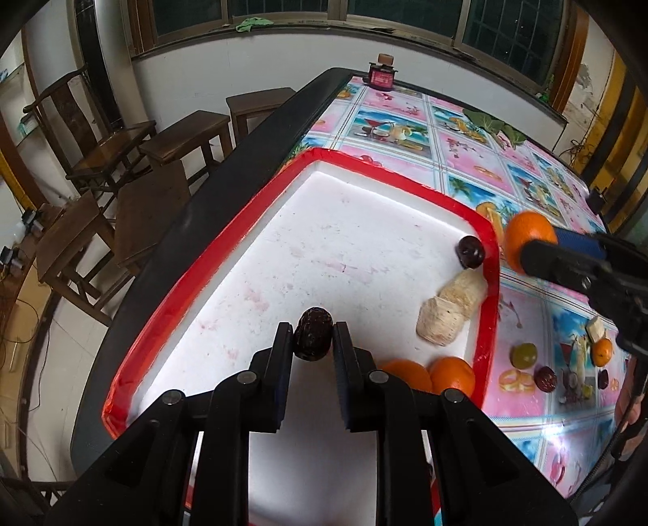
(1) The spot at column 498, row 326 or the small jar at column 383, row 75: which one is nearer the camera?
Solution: spot at column 498, row 326
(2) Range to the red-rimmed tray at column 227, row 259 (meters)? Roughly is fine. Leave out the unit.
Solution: 0.18
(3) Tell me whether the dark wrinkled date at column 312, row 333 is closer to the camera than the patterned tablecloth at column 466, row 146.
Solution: yep
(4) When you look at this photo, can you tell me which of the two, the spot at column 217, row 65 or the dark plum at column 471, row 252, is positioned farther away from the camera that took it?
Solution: spot at column 217, row 65
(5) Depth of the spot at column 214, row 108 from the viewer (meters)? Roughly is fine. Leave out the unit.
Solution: 1.30
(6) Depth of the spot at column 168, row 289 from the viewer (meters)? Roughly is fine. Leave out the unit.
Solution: 0.18
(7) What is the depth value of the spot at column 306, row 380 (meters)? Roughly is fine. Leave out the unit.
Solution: 0.14
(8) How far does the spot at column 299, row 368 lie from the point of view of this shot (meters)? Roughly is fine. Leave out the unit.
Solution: 0.15
